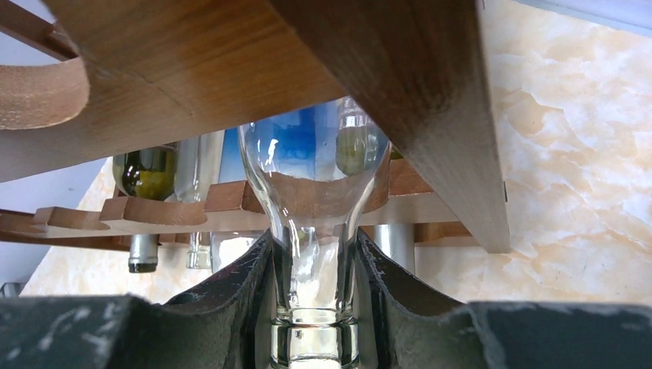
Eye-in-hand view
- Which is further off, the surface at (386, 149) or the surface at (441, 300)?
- the surface at (386, 149)
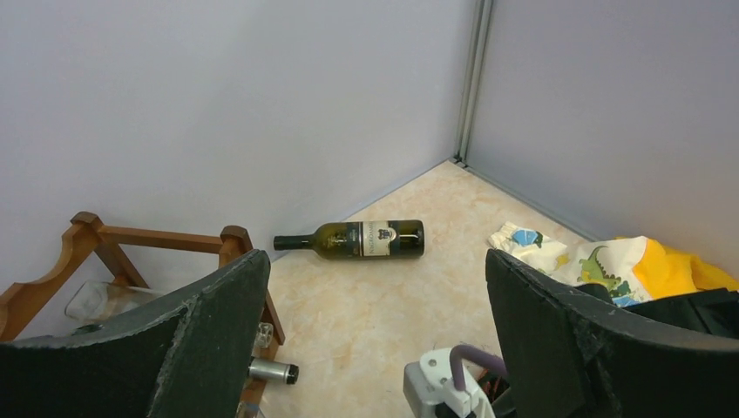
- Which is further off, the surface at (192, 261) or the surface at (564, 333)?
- the surface at (192, 261)
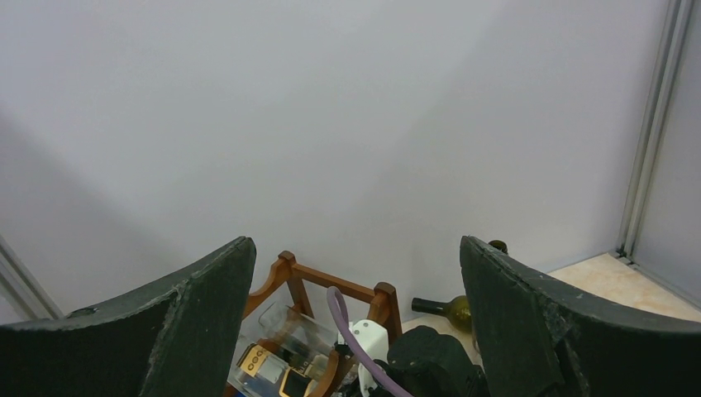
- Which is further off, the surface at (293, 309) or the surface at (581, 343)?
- the surface at (293, 309)
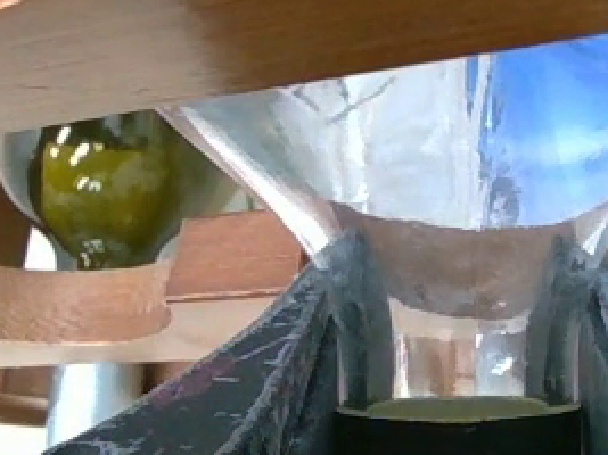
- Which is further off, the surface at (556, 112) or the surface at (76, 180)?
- the surface at (76, 180)
